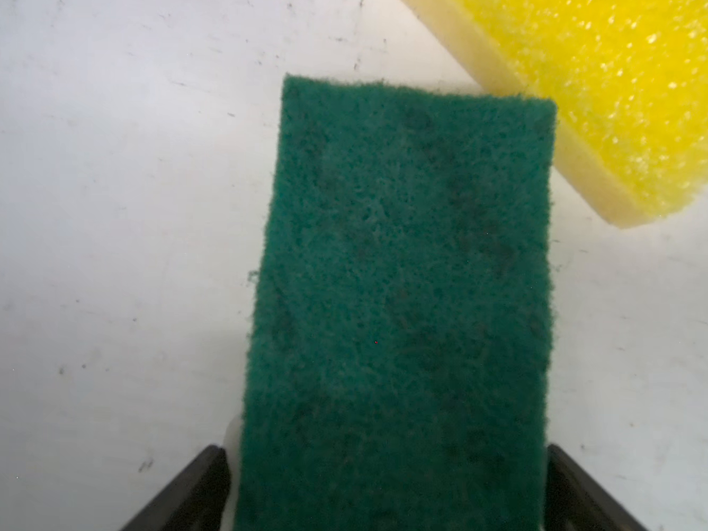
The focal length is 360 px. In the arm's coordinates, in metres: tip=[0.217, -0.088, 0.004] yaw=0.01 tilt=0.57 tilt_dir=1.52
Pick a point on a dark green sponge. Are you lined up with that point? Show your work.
Dark green sponge: at (355, 260)
Where the gripper would land: (376, 456)
Gap right in the image ~ -0.006 m
Gap up in the image ~ 0.049 m
Image right, in the arm's axes = (cos(yaw), sin(yaw)) = (cos(0.01), sin(0.01)) = (1.000, 0.010)
Image up, in the arm's axes = (-sin(yaw), cos(yaw)) = (-0.010, 1.000)
Move = gap right * image right + gap up * image up = -0.006 * (1.000, 0.010) + 0.049 * (-0.010, 1.000) = (-0.006, 0.049) m
New position = tip + move = (0.217, -0.088) + (-0.006, 0.049) = (0.211, -0.039) m
Distance to move = sqrt((-0.006)**2 + 0.049**2) = 0.049 m
Lined up (within 0.02 m)? 0.049 >= 0.02, so no
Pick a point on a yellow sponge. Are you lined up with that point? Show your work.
Yellow sponge: at (665, 42)
Where the gripper would land: (376, 456)
Gap right in the image ~ 0.073 m
Gap up in the image ~ 0.100 m
Image right, in the arm's axes = (cos(yaw), sin(yaw)) = (cos(0.01), sin(0.01)) = (1.000, 0.010)
Image up, in the arm's axes = (-sin(yaw), cos(yaw)) = (-0.010, 1.000)
Move = gap right * image right + gap up * image up = 0.073 * (1.000, 0.010) + 0.100 * (-0.010, 1.000) = (0.072, 0.101) m
New position = tip + move = (0.217, -0.088) + (0.072, 0.101) = (0.289, 0.013) m
Distance to move = sqrt(0.072**2 + 0.101**2) = 0.124 m
Lined up (within 0.02 m)? 0.124 >= 0.02, so no
